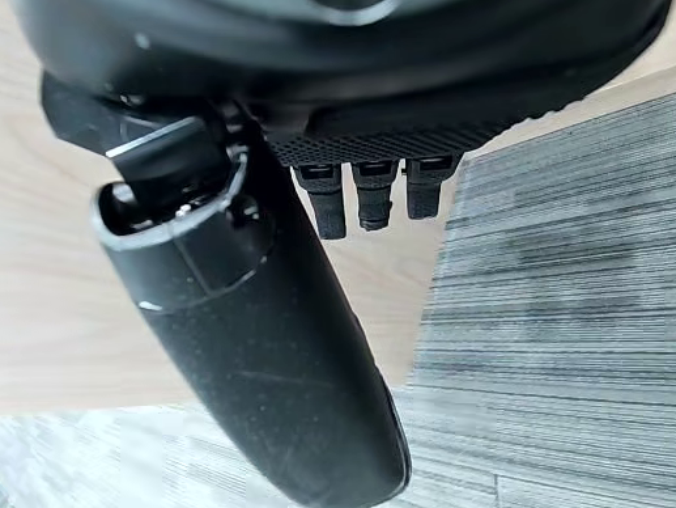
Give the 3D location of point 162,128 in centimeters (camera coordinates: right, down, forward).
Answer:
(-2.6, -1.8, 5.9)

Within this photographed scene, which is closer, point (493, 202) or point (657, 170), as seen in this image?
point (657, 170)

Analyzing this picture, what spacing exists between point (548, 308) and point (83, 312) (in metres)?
0.593

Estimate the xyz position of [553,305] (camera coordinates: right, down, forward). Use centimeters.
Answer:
(31.5, 7.6, 59.6)

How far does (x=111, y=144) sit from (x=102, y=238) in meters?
0.014

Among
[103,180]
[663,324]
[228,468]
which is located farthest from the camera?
[228,468]

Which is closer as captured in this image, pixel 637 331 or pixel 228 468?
pixel 637 331

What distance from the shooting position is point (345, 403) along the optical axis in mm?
82

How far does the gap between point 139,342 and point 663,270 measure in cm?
61.3

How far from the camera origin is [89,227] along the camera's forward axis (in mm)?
326

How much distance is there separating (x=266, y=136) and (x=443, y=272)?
24.61 inches

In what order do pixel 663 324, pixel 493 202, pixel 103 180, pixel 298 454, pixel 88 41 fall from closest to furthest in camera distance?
pixel 88 41, pixel 298 454, pixel 103 180, pixel 663 324, pixel 493 202

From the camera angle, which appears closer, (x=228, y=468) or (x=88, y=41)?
(x=88, y=41)

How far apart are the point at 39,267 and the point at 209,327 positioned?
0.323 meters

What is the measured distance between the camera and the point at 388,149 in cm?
8.4

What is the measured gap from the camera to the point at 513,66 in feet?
0.189

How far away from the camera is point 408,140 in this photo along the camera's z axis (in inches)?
3.13

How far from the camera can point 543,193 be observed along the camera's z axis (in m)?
0.624

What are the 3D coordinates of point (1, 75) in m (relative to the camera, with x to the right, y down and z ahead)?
(-0.239, -0.127, 0.279)

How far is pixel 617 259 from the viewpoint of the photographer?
549mm

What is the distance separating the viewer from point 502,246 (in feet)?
2.159

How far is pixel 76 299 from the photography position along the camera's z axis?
1.077 ft

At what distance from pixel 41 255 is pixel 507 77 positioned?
359mm
